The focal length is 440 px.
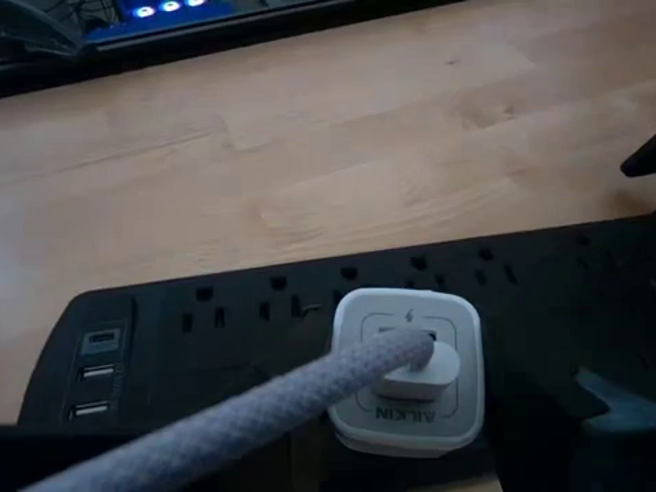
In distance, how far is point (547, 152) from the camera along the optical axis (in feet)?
0.906

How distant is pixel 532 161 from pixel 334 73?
0.541ft

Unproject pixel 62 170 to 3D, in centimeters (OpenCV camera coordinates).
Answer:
(-16.6, -4.7, 28.5)

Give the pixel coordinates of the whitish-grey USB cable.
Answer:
[242,417]

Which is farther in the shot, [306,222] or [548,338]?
[306,222]

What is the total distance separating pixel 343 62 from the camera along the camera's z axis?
35.4cm

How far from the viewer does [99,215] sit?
258mm

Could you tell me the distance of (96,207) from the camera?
262 millimetres

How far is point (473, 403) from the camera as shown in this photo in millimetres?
81

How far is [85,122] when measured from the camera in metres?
0.320

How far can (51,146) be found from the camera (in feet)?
0.992

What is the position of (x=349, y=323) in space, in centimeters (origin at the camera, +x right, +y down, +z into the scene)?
(0.4, 1.5, 8.7)

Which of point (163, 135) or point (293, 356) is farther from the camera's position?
point (163, 135)

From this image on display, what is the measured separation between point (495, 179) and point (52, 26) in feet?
1.079

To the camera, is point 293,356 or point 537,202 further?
point 537,202

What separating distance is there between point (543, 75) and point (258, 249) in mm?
261

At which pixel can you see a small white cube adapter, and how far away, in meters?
[461, 335], 0.087 meters

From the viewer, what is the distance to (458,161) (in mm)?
274

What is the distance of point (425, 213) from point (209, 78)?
8.21 inches
